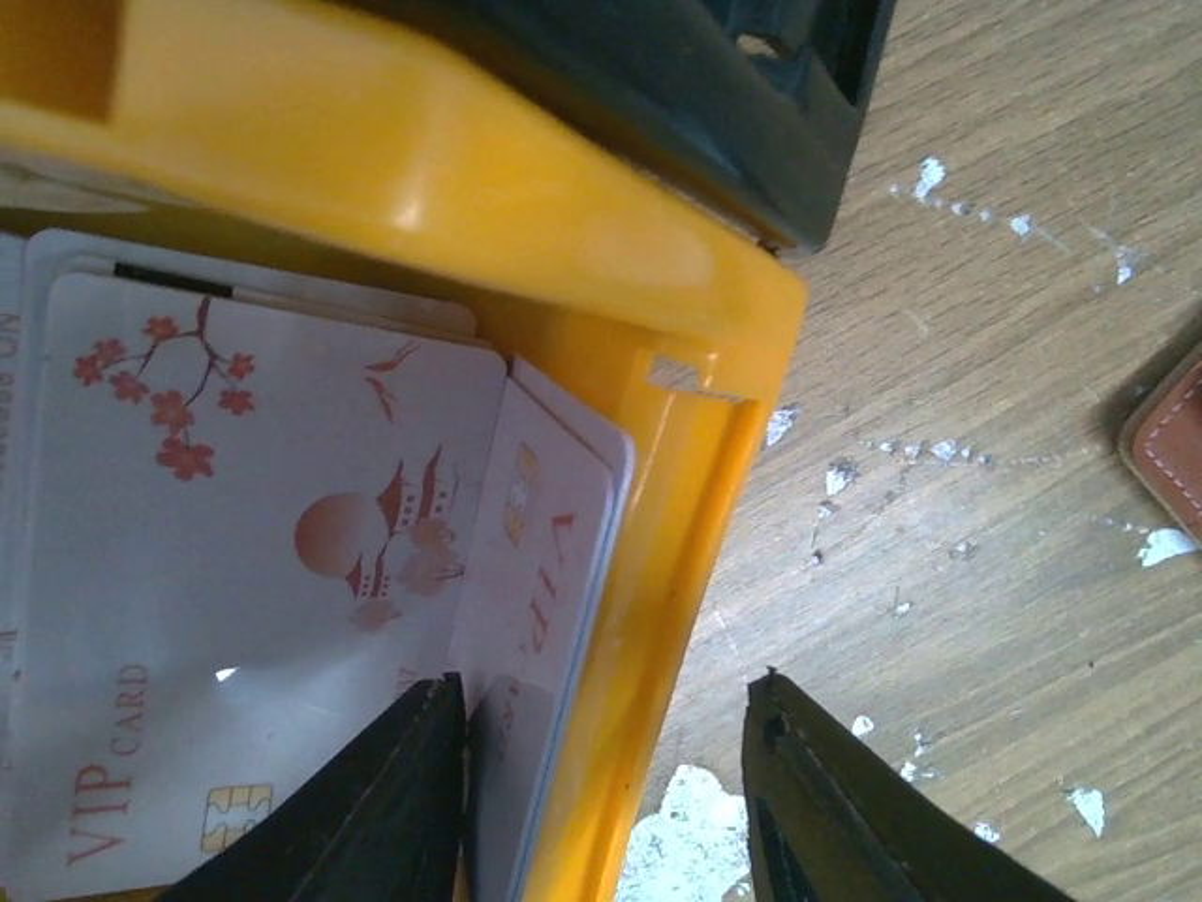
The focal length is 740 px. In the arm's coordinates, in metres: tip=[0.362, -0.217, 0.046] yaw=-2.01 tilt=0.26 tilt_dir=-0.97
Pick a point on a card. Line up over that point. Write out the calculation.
Card: pixel (256, 478)
Spot straight below the gripper: (602, 716)
Gap right in the picture ~ -0.044 m
Gap up in the picture ~ 0.031 m
Picture right, in the arm's axes = (cos(yaw), sin(yaw)) = (cos(-2.01), sin(-2.01)) = (-0.425, -0.905)
Picture up, in the arm's axes = (-sin(yaw), cos(yaw)) = (0.905, -0.425)
Move = gap right * picture right + gap up * picture up = -0.044 * (-0.425, -0.905) + 0.031 * (0.905, -0.425) = (0.047, 0.027) m
New position = tip + move = (0.362, -0.217) + (0.047, 0.027) = (0.409, -0.190) m
Distance to move = sqrt(0.047**2 + 0.027**2) = 0.054 m
Already lined up (within 0.02 m)? 0.054 >= 0.02, so no
